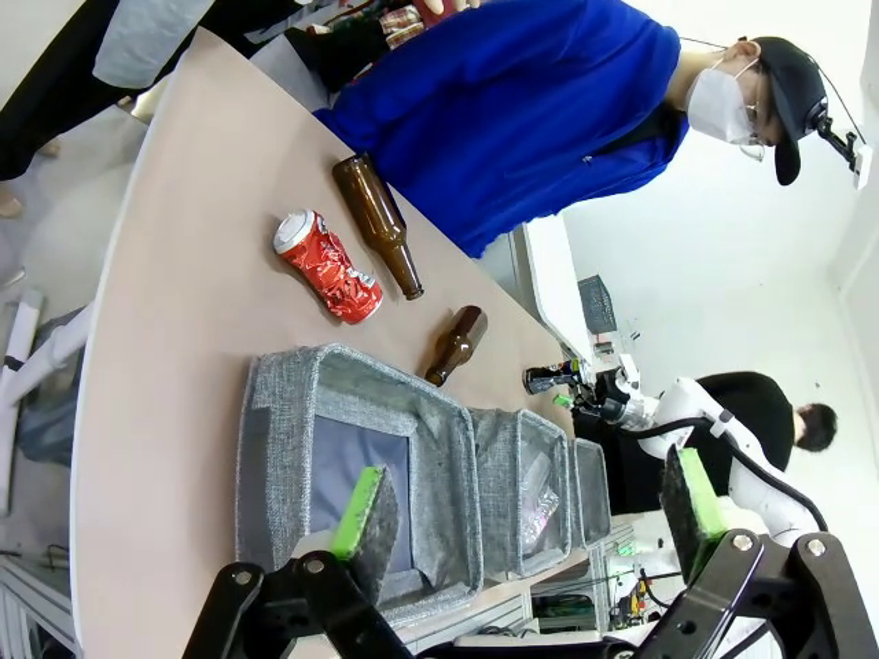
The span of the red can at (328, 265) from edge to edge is 48 mm.
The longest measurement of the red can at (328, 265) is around 129 mm.
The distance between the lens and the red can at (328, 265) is 466 mm.
